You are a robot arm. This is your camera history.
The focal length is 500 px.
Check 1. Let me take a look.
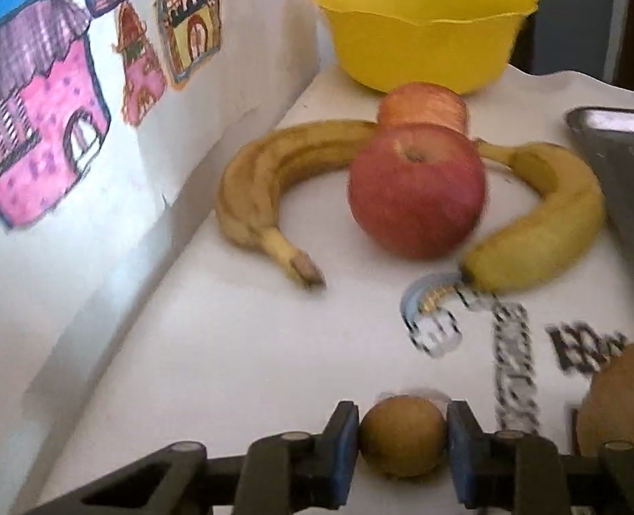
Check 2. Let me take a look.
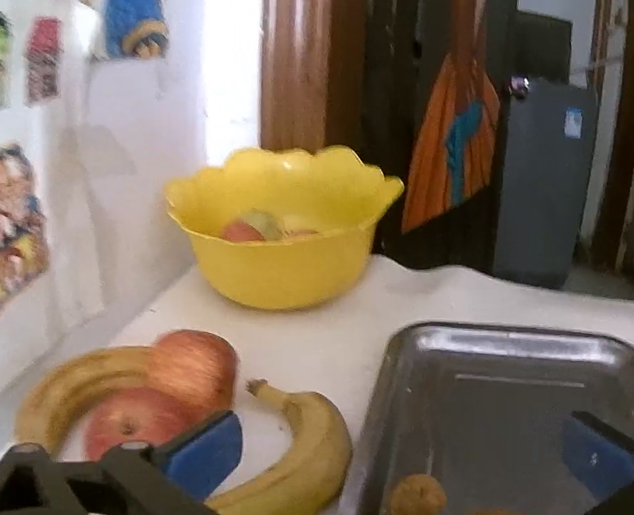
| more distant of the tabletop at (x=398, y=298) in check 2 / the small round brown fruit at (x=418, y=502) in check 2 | tabletop |
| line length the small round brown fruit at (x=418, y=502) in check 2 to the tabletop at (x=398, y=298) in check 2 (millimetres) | 268 |
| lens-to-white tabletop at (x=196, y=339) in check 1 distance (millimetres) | 216 |
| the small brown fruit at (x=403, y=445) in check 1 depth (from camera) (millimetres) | 130 |
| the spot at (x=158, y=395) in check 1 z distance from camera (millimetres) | 191 |
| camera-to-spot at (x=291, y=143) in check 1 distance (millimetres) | 305 |
